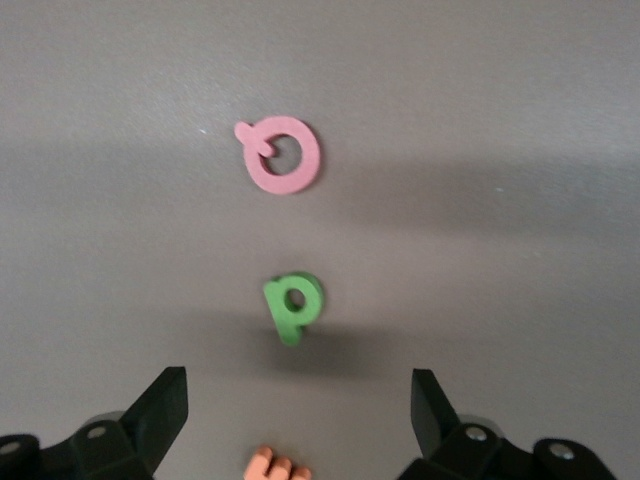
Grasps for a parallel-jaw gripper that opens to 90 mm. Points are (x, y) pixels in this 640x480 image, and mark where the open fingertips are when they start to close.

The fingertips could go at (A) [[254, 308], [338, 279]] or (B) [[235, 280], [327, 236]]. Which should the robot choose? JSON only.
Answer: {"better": "A", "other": "slips"}

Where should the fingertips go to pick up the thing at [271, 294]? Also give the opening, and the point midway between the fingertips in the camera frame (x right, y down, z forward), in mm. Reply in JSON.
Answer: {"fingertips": [[253, 316], [347, 292]], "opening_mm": 48, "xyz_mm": [-11, 29, 184]}

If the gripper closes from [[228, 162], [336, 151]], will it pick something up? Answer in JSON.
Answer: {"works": true}

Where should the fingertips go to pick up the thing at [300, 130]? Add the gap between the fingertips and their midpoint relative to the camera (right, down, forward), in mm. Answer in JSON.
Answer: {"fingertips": [[282, 215], [283, 91]], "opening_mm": 53, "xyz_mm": [-18, -39, 170]}

